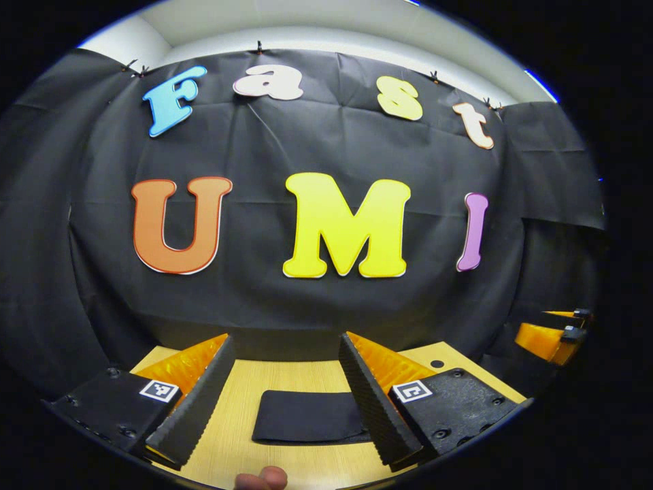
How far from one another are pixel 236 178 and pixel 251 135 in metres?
0.138

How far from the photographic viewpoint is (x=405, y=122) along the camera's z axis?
52.2 centimetres

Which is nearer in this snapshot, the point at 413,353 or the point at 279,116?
the point at 279,116

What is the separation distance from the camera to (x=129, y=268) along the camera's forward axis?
0.412 m

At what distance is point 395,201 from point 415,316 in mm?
375

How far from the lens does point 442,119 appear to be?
547 mm

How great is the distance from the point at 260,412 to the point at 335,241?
1.673 feet

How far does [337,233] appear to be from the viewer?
50.8 centimetres

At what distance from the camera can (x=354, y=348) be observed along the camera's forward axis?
11.9cm

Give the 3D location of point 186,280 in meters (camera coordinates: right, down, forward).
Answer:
(-0.345, 0.102, 0.452)

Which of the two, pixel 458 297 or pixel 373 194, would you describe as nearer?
pixel 373 194

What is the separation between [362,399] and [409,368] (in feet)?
0.095

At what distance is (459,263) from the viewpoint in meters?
0.590

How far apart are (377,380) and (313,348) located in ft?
1.750

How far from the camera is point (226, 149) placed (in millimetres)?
456

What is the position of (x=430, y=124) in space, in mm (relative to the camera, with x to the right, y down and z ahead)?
(352, -428, 538)

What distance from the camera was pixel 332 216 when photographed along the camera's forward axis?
1.648 feet

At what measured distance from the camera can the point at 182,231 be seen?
1.468 feet

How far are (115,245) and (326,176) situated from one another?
0.621 m

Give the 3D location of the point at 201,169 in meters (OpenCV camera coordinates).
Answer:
(-0.306, -0.219, 0.449)

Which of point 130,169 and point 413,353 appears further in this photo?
point 413,353
